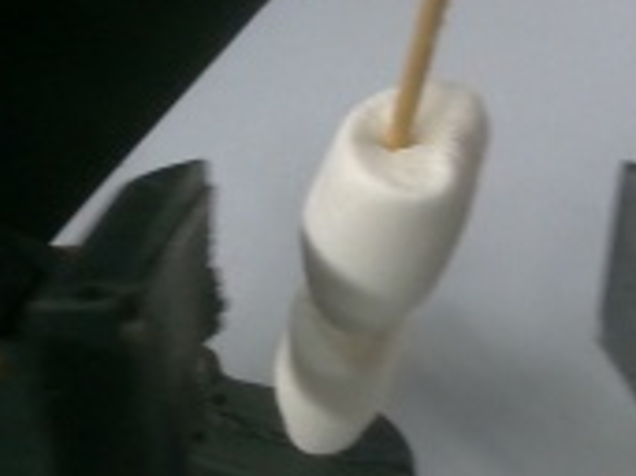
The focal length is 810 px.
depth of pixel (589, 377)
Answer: 22.2 centimeters
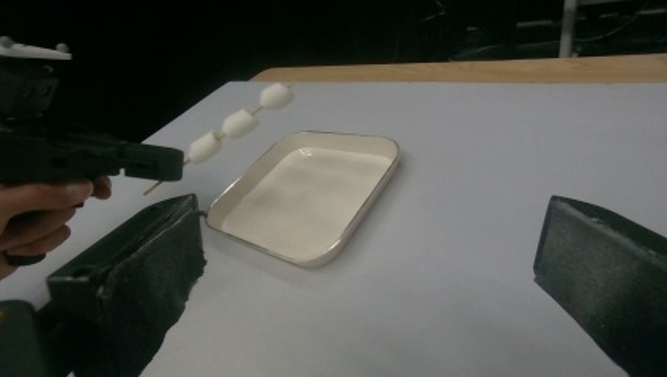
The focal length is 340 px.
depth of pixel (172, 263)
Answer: 7.5 centimeters
